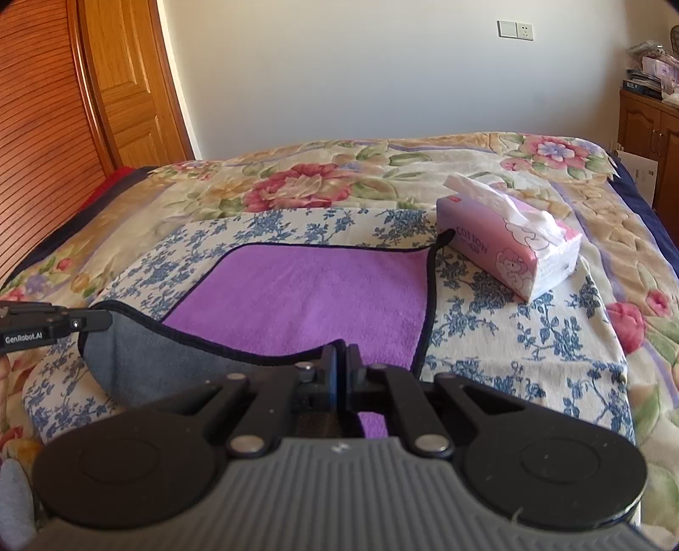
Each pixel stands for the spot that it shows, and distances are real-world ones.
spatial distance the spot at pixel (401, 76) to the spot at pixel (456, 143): 2.8ft
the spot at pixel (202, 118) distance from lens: 5.5ft
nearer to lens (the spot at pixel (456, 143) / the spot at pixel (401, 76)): the spot at pixel (456, 143)
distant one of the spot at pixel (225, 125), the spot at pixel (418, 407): the spot at pixel (225, 125)
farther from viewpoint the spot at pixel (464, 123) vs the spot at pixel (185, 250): the spot at pixel (464, 123)
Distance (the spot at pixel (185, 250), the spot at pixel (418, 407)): 1.6ft
